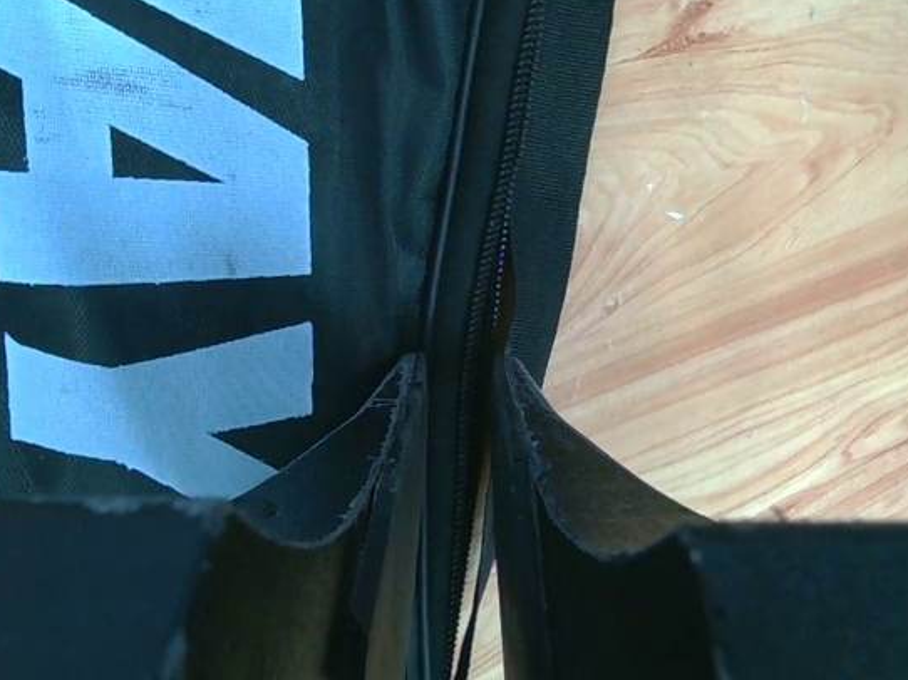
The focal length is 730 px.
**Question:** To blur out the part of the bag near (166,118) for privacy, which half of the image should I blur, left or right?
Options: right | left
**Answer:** left

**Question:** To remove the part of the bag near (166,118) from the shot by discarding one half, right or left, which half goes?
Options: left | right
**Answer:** left

